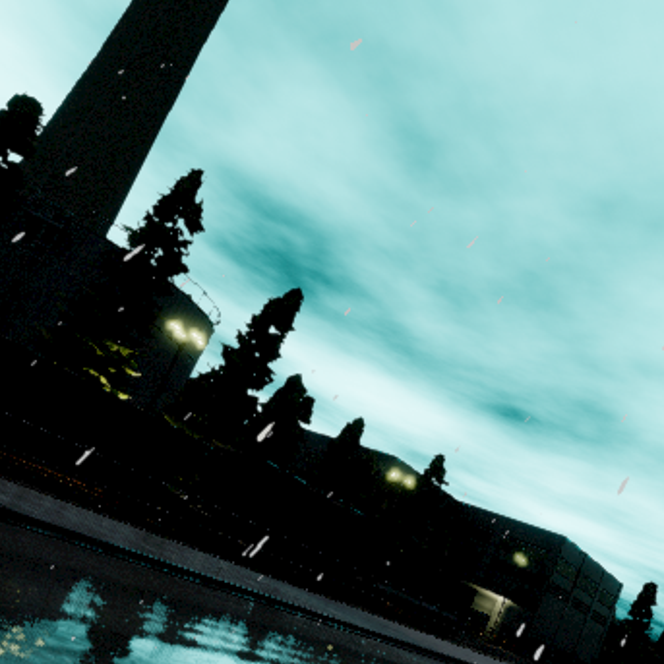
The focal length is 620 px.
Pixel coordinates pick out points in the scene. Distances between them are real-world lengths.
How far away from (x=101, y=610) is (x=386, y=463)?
64370 mm

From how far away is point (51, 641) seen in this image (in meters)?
8.60

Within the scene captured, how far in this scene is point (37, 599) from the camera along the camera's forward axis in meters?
10.3

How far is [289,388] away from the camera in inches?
2612

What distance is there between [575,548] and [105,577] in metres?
73.4

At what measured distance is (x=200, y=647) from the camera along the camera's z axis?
11835 millimetres

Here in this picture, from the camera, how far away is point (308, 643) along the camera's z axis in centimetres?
1755

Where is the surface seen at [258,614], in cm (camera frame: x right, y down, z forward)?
(-233, 908, 1858)

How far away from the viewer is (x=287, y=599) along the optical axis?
23.3 meters

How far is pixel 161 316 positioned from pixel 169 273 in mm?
2887

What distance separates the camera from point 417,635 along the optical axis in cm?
3341

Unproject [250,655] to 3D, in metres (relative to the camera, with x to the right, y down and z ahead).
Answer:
(-1.83, 7.35, 13.03)

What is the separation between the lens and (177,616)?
1355cm

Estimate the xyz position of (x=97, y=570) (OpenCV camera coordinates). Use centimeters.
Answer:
(-576, 595, 1463)

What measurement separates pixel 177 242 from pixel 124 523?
17.9 meters

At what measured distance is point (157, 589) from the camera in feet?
51.0

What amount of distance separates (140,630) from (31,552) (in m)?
3.85
